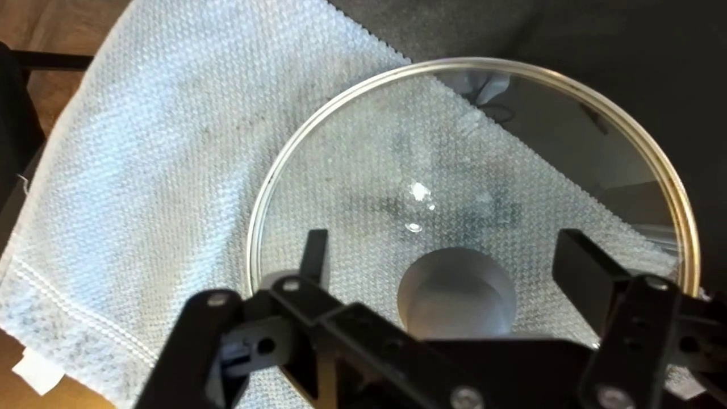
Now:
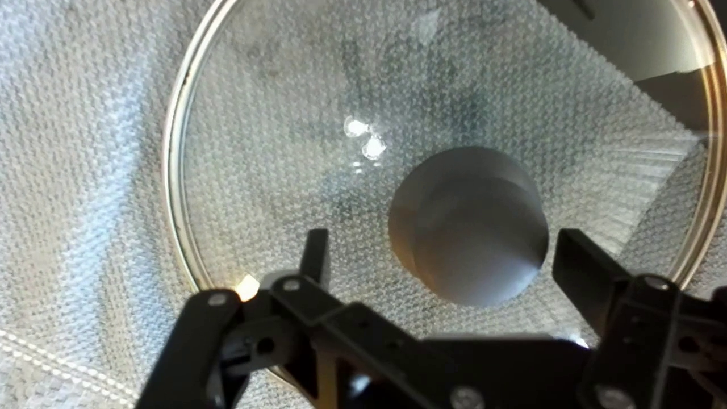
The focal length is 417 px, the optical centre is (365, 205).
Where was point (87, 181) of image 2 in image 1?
[199, 240]
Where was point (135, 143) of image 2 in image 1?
[232, 218]
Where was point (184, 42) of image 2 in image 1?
[272, 156]
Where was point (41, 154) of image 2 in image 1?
[174, 219]
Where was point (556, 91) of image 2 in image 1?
[540, 208]
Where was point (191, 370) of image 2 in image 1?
on the gripper
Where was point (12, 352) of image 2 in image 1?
[132, 350]
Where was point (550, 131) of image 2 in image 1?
[536, 237]
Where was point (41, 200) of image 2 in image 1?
[168, 249]
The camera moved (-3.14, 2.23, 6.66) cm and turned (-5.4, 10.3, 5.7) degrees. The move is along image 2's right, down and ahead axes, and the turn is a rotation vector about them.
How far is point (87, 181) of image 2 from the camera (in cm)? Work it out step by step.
In image 1: (199, 240)
Lens distortion: small
Corrected for the turn = (199, 240) rotated by (5.4, -10.3, -5.7) degrees = (109, 224)
Disparity in y = 224 − 181 = 43 px
Pixels from centre = 224 − 205 = 19 px
Depth = (focal length × move down − pixels from centre × move ahead) / disparity = (417 × 2.23 − 19 × 6.66) / 43 = (929.91 − 126.54) / 43 = 803.37 / 43 = 18.7 cm
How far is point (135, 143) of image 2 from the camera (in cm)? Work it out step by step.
In image 1: (232, 218)
Lens distortion: small
Corrected for the turn = (232, 218) rotated by (5.4, -10.3, -5.7) degrees = (144, 196)
Disparity in y = 196 − 143 = 53 px
Pixels from centre = 196 − 205 = -9 px
Depth = (focal length × move down − pixels from centre × move ahead) / disparity = (417 × 2.23 − (-9) × 6.66) / 53 = (929.91 − (-59.94)) / 53 = 989.85 / 53 = 18.7 cm
